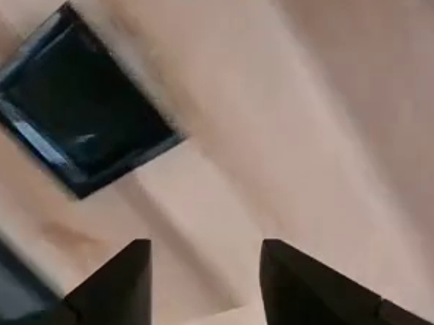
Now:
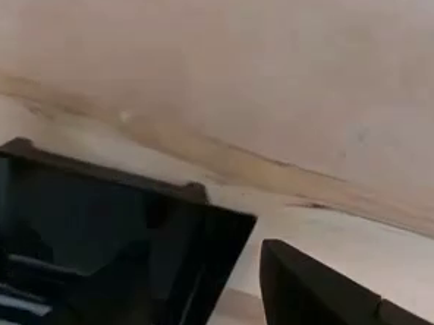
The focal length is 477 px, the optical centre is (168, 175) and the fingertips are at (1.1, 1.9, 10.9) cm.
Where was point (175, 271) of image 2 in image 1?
[121, 142]
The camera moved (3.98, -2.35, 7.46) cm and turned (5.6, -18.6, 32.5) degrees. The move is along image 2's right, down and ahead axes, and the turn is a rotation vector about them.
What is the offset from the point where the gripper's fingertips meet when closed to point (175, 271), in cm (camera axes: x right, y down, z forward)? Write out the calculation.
Match in image 1: (121, 142)
Lens distortion: small
Corrected for the turn = (121, 142) rotated by (-5.6, 18.6, -32.5) degrees = (272, 174)
Parallax in x = 272 - 175 = 97 px
Pixels from centre = 272 - 168 = 104 px
Depth = (focal length × move right - pixels from centre × move ahead) / parallax = (477 × 3.98 - 104 × 7.46) / 97 = (1898.46 - 775.84) / 97 = 1122.62 / 97 = 11.6 cm
Right of the camera = (x - centre x) × depth / focal length = (175 - 168) × 11.6 / 477 = 0.2 cm
Down from the camera = (y - centre y) × depth / focal length = (271 - 175) × 11.6 / 477 = 2.3 cm
Offset = (right, down, depth) - fingertips = (0.2, 2.3, 11.6) - (1.1, 1.9, 10.9) = (-0.9, 0.4, 0.7) cm
Between the fingers? yes
